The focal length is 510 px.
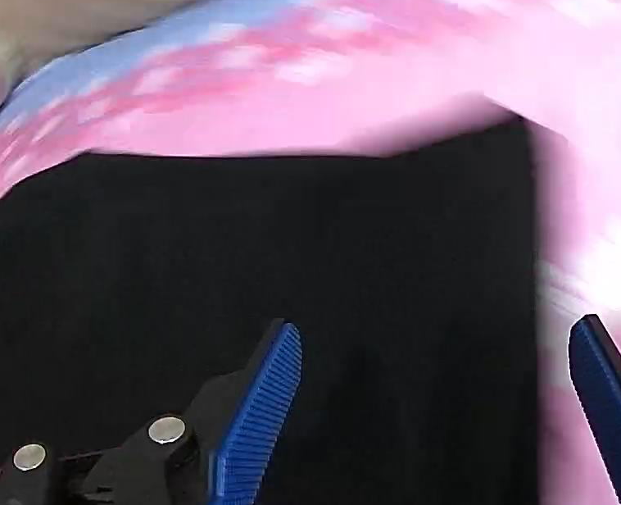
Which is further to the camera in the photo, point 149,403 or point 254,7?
point 254,7

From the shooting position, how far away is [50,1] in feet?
1.743

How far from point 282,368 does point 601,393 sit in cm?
6.8

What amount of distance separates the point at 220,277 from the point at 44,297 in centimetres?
14.6

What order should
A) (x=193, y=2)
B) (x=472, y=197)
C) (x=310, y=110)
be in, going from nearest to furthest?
1. (x=472, y=197)
2. (x=310, y=110)
3. (x=193, y=2)

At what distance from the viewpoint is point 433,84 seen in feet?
0.895

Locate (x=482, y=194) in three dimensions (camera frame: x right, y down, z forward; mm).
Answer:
(74, -25, 210)

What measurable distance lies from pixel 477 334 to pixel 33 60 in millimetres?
783

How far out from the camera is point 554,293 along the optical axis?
0.561 ft

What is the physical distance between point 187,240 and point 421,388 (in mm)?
147

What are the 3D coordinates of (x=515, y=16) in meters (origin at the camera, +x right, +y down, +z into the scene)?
(0.125, -0.150, 0.277)

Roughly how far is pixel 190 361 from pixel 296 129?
0.502 feet

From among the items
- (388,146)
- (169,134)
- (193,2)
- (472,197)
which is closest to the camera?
(472,197)

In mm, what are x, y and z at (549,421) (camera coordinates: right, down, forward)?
(75, 58, 147)

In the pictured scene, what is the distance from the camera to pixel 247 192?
0.874 ft

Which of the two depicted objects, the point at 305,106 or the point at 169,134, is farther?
the point at 169,134

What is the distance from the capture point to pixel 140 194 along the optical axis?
0.987 ft

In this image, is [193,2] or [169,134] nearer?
[169,134]

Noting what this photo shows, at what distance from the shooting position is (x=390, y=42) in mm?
317

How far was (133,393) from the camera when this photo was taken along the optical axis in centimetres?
23.2

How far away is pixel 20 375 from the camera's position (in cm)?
27.6

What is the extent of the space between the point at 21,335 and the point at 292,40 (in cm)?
29.5

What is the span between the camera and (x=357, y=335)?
19.5 cm
